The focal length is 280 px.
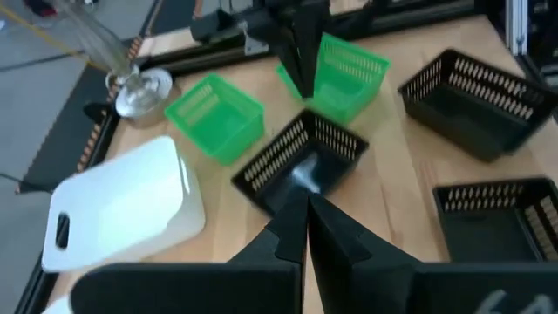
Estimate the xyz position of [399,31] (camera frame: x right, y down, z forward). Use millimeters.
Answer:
(219, -237, 518)

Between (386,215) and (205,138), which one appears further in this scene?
(205,138)

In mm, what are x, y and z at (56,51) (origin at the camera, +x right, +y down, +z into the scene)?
(-2069, -994, 2566)

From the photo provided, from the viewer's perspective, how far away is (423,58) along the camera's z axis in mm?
469

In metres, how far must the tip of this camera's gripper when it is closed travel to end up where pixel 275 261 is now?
0.05

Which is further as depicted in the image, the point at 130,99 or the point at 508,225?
the point at 130,99

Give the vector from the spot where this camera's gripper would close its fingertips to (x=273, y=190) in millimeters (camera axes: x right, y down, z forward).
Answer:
(-22, 25, 299)

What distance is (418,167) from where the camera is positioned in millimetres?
373

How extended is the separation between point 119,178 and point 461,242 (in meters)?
0.45

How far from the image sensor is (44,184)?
1.68m

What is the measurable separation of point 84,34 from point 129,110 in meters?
0.15

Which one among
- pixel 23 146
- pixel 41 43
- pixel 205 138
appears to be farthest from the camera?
pixel 41 43

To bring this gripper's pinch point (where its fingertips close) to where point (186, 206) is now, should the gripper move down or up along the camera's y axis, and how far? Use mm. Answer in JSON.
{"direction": "down", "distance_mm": 38}

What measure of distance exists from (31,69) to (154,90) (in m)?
2.88

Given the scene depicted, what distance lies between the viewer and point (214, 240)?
0.39 m

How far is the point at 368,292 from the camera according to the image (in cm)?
5.2

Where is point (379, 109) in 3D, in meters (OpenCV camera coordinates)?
(0.153, -0.079, 0.438)

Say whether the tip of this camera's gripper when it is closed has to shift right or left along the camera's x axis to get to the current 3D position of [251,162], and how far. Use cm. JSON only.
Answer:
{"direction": "left", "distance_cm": 5.0}

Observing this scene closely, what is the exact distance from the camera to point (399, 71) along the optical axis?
46.7 centimetres

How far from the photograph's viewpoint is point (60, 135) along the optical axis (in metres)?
1.89

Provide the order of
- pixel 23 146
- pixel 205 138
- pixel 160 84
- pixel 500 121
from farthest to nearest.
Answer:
pixel 23 146, pixel 160 84, pixel 205 138, pixel 500 121

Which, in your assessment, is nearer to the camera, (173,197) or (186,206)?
(186,206)

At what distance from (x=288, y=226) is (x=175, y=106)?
46.2 cm

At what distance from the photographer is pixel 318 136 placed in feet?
1.40

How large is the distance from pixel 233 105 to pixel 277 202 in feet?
0.68

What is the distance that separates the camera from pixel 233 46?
1.960 feet

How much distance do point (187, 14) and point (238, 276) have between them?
2.69m
